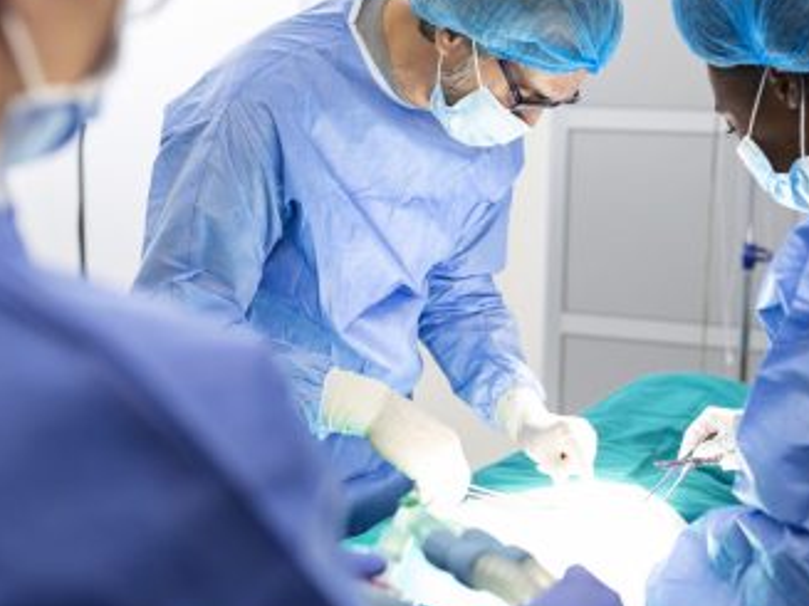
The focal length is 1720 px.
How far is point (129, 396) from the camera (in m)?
1.06
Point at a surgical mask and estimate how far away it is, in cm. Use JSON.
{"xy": [48, 100], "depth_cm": 114.1}
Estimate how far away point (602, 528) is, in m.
2.02
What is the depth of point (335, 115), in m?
2.06
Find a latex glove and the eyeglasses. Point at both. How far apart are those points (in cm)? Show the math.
Latex glove: at (399, 436), depth ≈ 209.3 cm
Eyeglasses: at (530, 100), depth ≈ 205.8 cm
Difference in the image plane ≈ 43.6 cm
Depth difference = 209.3 - 205.8 = 3.5 cm
Straight-line distance = √(difference in the image plane² + depth difference²) = √(43.6² + 3.5²) = 43.7 cm
